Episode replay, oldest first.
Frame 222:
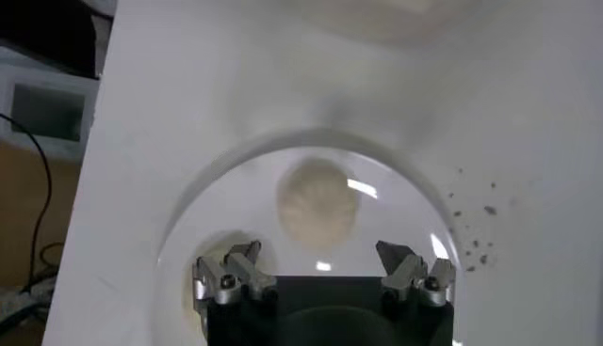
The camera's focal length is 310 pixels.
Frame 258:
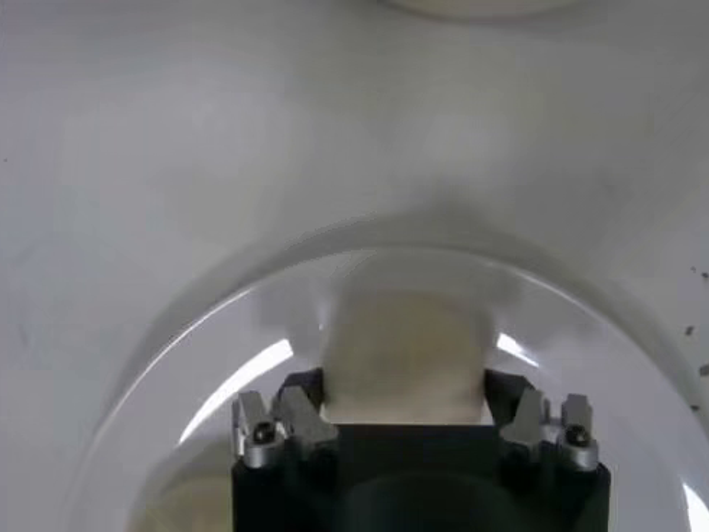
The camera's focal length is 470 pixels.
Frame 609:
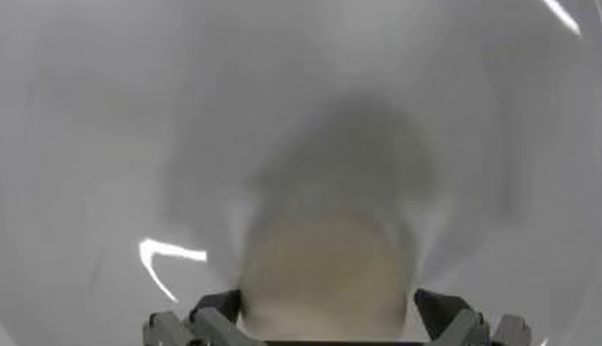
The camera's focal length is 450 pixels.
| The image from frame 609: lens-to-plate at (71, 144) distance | 22.3 centimeters |
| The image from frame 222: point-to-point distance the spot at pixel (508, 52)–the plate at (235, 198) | 36.5 centimeters |
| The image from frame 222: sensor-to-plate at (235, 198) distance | 30.9 centimeters |
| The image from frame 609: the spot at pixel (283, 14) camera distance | 22.8 centimeters |
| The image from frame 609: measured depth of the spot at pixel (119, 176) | 22.7 centimeters |
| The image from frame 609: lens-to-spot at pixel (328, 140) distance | 23.3 centimeters |
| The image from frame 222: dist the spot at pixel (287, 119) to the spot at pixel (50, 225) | 97.5 centimeters |
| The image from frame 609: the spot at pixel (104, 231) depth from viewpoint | 22.7 centimeters |
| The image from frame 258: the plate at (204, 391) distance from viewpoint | 23.1 centimeters |
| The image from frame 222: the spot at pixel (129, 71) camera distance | 32.2 centimeters |
